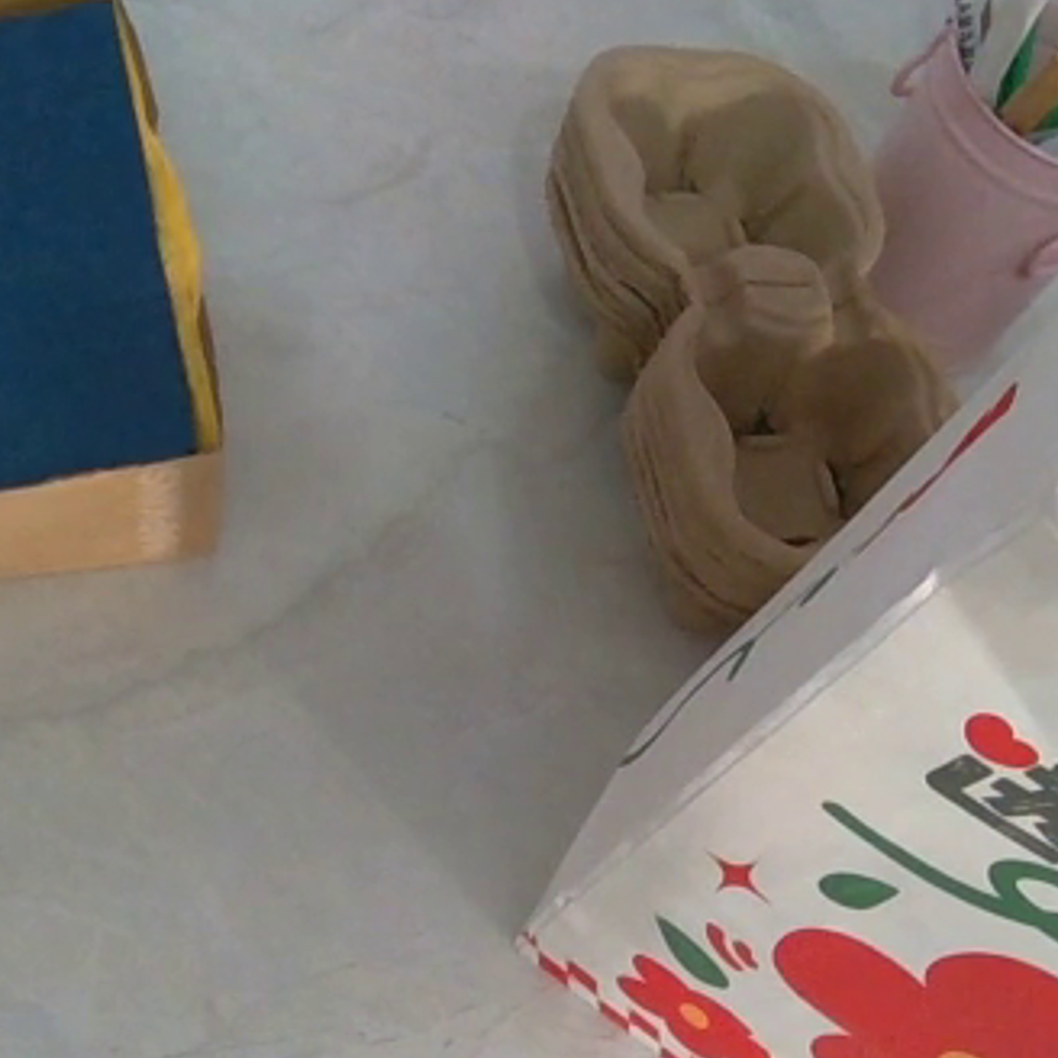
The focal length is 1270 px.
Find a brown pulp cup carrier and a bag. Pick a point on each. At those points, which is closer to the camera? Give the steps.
Brown pulp cup carrier: pixel (717, 224), depth ≈ 47.7 cm
Bag: pixel (946, 853), depth ≈ 21.5 cm
Comparison: 21.5 < 47.7
Closer to the camera: bag
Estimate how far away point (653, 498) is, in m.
0.401
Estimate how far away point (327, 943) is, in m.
0.368
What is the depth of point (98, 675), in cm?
38.2
